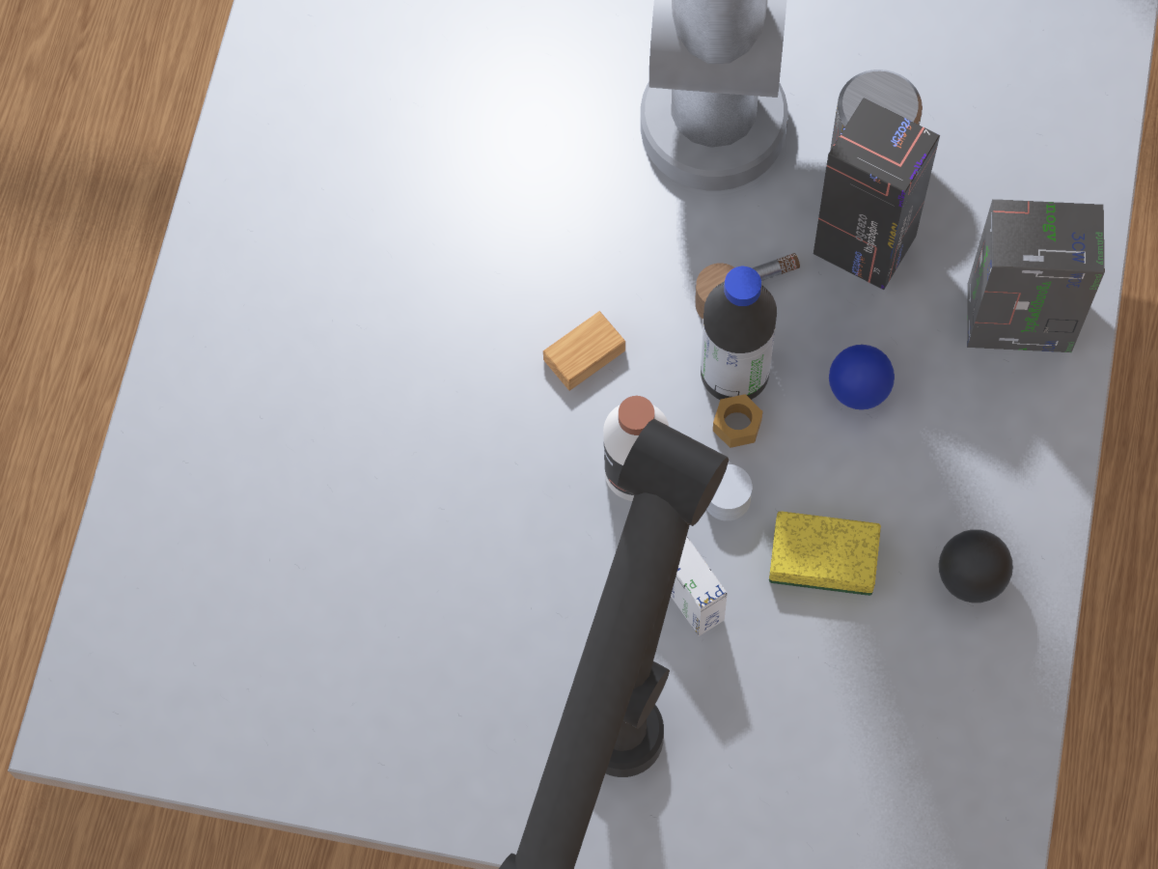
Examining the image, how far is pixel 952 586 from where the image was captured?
2.00 meters

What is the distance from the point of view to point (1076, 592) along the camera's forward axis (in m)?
2.04

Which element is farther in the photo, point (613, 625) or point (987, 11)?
point (987, 11)

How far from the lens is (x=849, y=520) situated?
6.702 ft

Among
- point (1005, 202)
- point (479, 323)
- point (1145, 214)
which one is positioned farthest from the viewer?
point (1145, 214)

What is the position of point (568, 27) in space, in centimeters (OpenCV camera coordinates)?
(-1.0, -38.2, 225.8)

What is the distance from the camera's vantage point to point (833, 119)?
7.269 ft

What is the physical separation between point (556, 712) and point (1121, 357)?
1.25m

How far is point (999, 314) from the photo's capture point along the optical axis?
6.753 ft

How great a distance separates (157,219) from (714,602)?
4.507 ft

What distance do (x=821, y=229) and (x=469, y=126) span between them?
0.35 metres

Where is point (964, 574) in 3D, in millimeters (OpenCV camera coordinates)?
(319, 116, 1992)

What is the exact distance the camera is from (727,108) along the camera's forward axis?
2106 millimetres

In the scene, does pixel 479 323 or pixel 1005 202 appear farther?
pixel 479 323

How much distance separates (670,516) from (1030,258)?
53.2 cm

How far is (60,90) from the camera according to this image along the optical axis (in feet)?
10.43

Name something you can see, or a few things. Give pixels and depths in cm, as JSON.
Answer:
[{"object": "battery", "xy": [778, 266], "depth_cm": 214.6}, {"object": "ball", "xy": [861, 377], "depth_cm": 206.0}]

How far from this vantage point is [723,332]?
1992 millimetres
